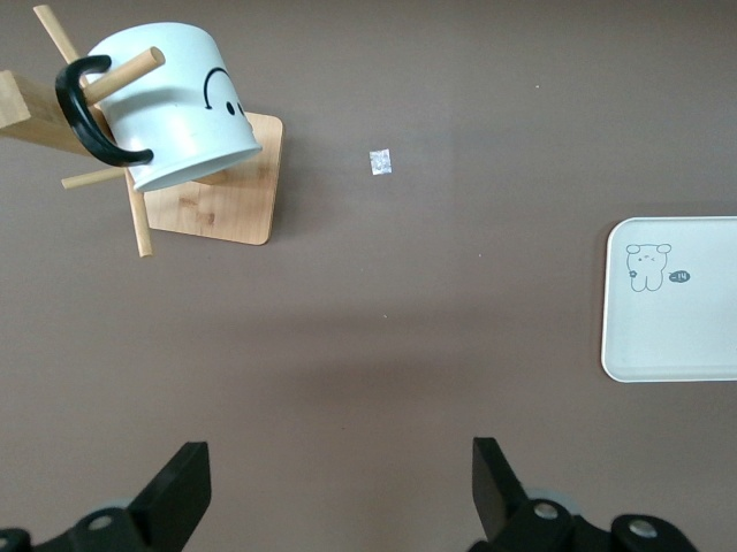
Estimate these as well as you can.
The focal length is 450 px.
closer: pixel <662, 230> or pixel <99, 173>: Pixel <99, 173>
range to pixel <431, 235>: 57.5cm
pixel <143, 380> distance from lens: 59.4cm
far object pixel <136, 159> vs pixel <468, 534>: Pixel <468, 534>
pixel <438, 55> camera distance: 54.8cm
